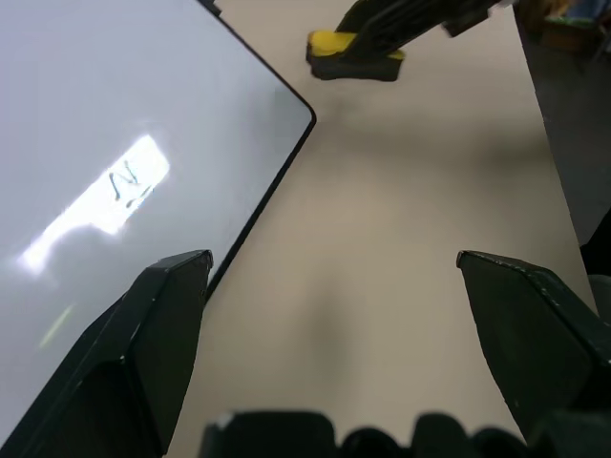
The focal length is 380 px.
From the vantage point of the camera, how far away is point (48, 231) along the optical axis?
0.159 meters

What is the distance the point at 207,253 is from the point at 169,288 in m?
0.032

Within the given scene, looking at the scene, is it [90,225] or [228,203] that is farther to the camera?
[228,203]

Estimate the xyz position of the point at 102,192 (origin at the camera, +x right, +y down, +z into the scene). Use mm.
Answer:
(-97, -18, 179)

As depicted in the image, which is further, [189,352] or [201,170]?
[201,170]

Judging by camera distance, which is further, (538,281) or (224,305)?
(224,305)

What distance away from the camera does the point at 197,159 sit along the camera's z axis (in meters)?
0.219

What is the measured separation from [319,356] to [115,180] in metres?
0.134

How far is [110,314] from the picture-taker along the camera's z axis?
2.59 inches

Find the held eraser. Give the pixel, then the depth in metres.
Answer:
(326, 44), 0.247 metres

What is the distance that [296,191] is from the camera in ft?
0.848

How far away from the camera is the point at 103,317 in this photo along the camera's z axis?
0.214 feet

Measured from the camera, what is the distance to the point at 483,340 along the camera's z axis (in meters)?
0.089

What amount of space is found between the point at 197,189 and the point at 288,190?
0.068 m

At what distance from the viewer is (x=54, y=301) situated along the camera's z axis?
0.151 m

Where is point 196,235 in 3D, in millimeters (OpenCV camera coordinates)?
(-58, 2, 200)

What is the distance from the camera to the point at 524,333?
7.3 cm

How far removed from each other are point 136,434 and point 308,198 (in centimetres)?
20.2
